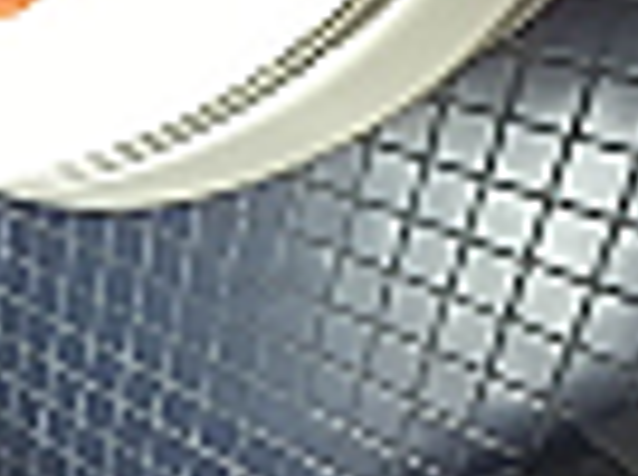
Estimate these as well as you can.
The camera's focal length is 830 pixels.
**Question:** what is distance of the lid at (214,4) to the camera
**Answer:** Estimated at 0.258 meters.

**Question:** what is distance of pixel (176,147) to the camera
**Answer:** It's 0.305 meters away.

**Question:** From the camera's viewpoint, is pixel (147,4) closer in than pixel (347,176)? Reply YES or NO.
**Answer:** YES

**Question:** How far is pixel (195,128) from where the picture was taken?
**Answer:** About 0.292 meters.

